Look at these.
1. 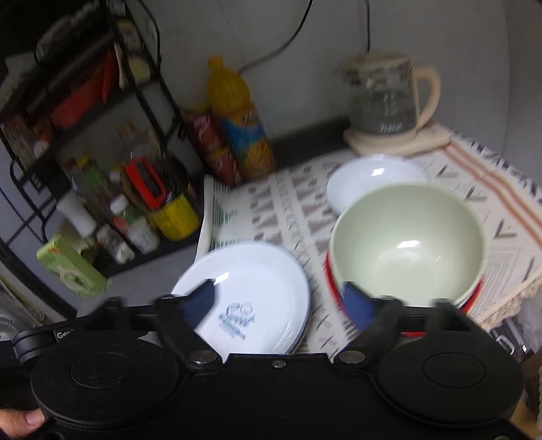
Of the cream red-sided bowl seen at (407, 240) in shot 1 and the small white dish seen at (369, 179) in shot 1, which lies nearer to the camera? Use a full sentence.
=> From the camera's viewpoint, the closer of the cream red-sided bowl seen at (407, 240) in shot 1 and the small white dish seen at (369, 179) in shot 1 is the cream red-sided bowl.
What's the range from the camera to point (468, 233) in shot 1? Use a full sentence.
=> Along the camera's viewing axis, point (468, 233) in shot 1 is 20.2 cm out.
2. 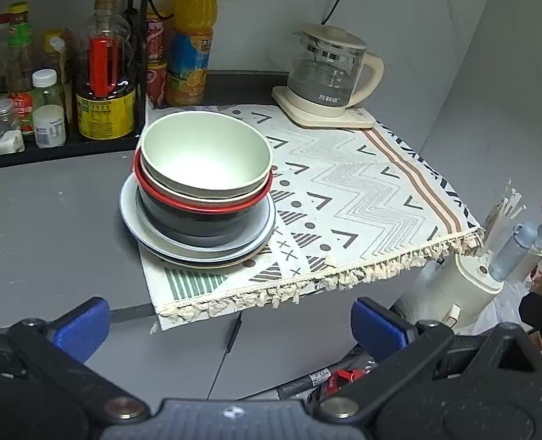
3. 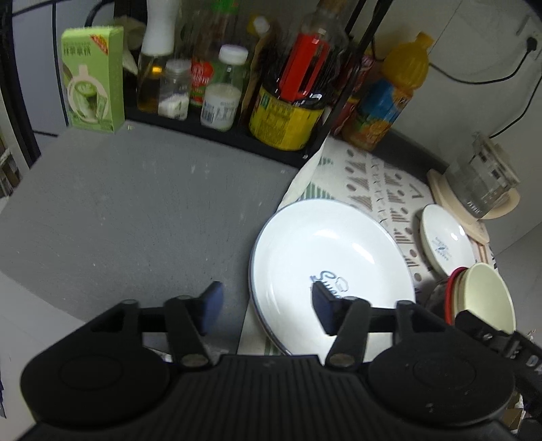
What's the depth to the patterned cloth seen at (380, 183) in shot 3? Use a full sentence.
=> The patterned cloth seen at (380, 183) in shot 3 sits 45.0 cm from the camera.
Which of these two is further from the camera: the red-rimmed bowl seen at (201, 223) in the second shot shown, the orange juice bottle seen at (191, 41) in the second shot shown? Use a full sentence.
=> Of the red-rimmed bowl seen at (201, 223) in the second shot shown and the orange juice bottle seen at (191, 41) in the second shot shown, the one sitting further away is the orange juice bottle.
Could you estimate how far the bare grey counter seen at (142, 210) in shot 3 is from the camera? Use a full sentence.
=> In camera coordinates, the bare grey counter seen at (142, 210) in shot 3 has a depth of 27.8 cm.
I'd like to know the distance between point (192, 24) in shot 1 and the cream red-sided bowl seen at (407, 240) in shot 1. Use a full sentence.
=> Measured in 3D, the distance from point (192, 24) in shot 1 to the cream red-sided bowl seen at (407, 240) in shot 1 is 56.2 cm.
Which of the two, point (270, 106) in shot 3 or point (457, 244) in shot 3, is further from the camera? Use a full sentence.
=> As for point (270, 106) in shot 3 and point (457, 244) in shot 3, the farther away is point (457, 244) in shot 3.
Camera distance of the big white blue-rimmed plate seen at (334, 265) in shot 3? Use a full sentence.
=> From the lens, the big white blue-rimmed plate seen at (334, 265) in shot 3 is about 30.6 cm away.
